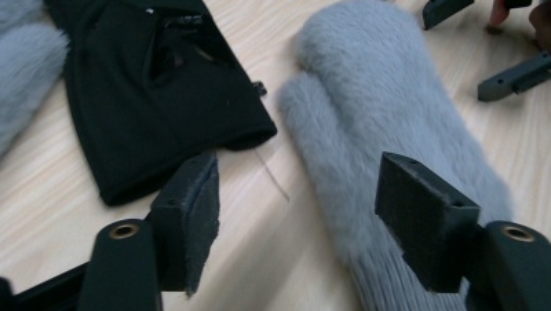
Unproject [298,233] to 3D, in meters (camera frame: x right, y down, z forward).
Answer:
(0.011, 0.038, 0.146)

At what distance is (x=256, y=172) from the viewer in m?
0.158

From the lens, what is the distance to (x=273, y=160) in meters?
0.164

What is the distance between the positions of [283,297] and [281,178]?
0.190ft

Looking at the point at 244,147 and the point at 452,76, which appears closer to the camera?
the point at 244,147

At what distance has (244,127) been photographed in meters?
0.150

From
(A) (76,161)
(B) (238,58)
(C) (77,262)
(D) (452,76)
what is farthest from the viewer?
(D) (452,76)

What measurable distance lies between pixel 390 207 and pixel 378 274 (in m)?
0.048

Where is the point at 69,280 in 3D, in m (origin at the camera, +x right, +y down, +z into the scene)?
(-0.042, 0.025, 0.060)

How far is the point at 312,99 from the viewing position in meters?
0.178

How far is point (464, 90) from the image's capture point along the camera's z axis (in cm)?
22.2

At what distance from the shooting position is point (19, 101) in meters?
0.143

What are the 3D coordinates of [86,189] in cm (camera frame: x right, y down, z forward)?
(-8.9, 1.6, 13.8)

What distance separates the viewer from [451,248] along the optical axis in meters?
0.070

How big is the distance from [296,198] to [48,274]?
0.112 m

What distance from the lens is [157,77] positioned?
6.21 inches

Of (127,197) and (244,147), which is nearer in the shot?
(127,197)

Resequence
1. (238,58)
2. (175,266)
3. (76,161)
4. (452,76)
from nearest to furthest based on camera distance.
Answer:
(175,266) < (76,161) < (238,58) < (452,76)

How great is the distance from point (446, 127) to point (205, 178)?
0.492ft

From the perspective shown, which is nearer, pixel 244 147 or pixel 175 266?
pixel 175 266

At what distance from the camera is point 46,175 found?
139mm

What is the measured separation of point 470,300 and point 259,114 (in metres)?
0.118

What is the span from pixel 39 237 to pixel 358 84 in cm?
17.3
